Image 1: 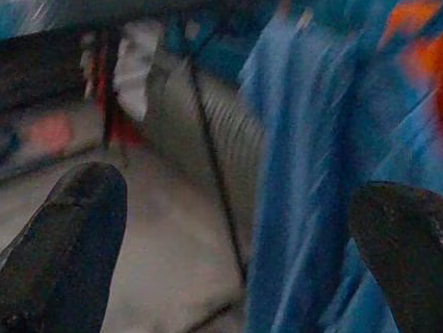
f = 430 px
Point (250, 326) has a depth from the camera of 0.488 meters.
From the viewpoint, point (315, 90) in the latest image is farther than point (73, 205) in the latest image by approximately 0.245 meters.
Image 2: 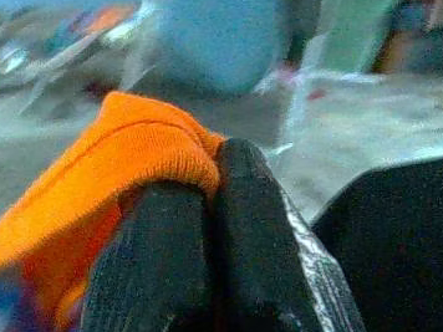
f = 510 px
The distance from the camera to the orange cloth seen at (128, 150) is 0.078 meters.
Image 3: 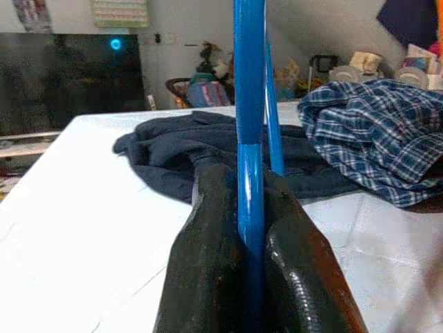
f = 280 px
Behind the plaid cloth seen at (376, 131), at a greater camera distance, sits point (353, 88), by 0.050 meters.
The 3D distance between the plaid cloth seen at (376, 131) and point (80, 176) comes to 0.360 meters.
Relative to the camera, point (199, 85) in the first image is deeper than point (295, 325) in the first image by 0.455 meters.
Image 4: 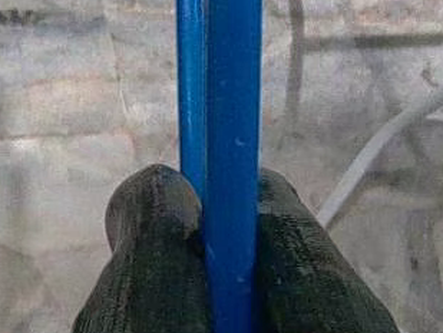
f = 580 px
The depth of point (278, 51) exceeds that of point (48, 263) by 0.146 meters.
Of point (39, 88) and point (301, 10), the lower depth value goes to point (39, 88).
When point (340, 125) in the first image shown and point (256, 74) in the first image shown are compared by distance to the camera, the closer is point (340, 125) in the first image shown.
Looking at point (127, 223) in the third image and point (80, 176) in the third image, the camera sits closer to point (127, 223) in the third image.
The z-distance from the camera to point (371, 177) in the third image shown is 0.297 meters.
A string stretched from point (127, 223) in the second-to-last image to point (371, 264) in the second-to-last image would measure 0.210 meters.
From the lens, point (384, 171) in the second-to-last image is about 0.291 meters away.
